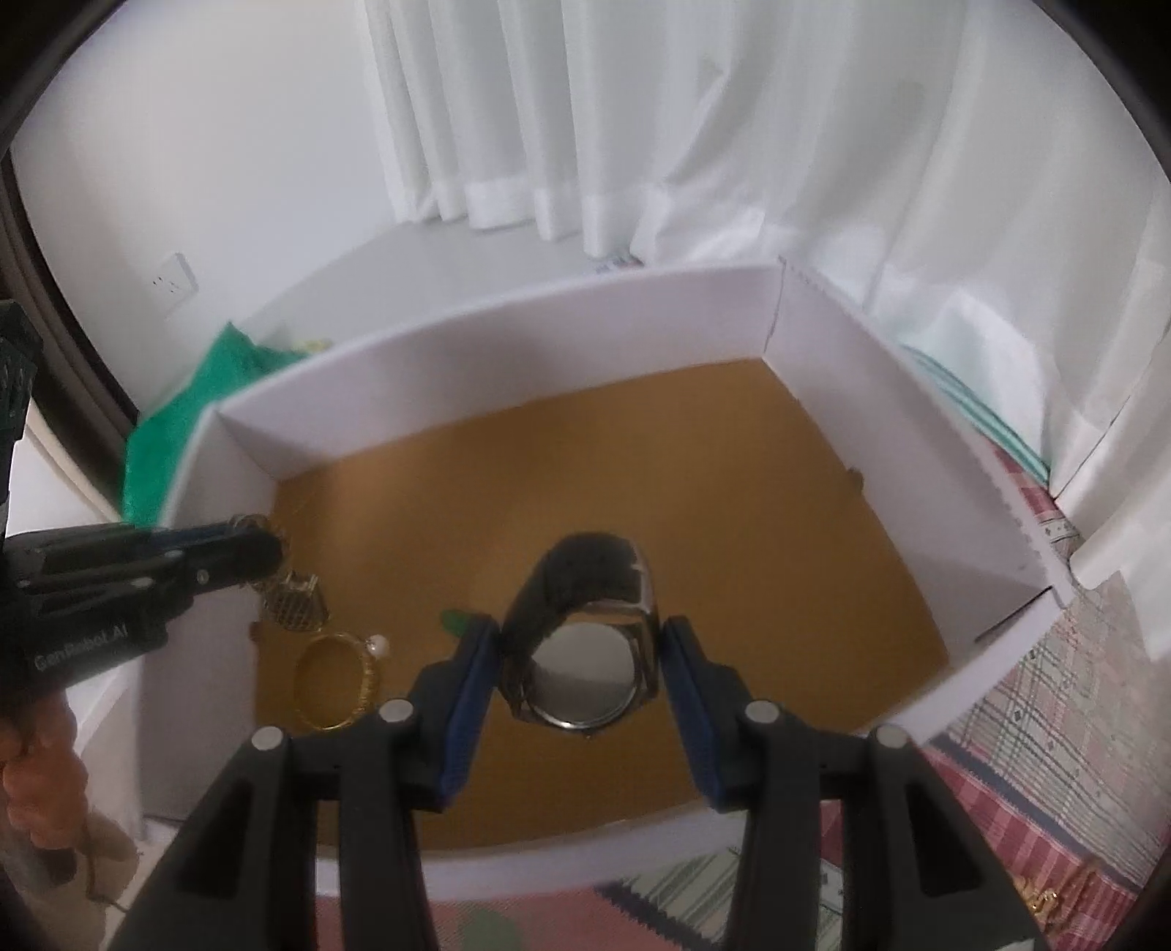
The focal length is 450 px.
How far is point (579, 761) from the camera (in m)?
0.20
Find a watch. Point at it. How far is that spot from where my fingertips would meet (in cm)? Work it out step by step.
Where the fingertips would meet: at (581, 628), depth ≈ 12.9 cm
Watch: at (599, 625), depth ≈ 10.4 cm
Ahead = object depth - fingertip depth = 10.4 - 12.9 = -2.5 cm
Right of the fingertips ≈ 0.4 cm
Down from the fingertips ≈ -0.8 cm
Straight-line distance = √(ahead² + right² + down²) = √((-2.5)² + 0.4² + (-0.8)²) = 2.7 cm
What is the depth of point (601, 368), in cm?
33.4
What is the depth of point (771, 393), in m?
0.33
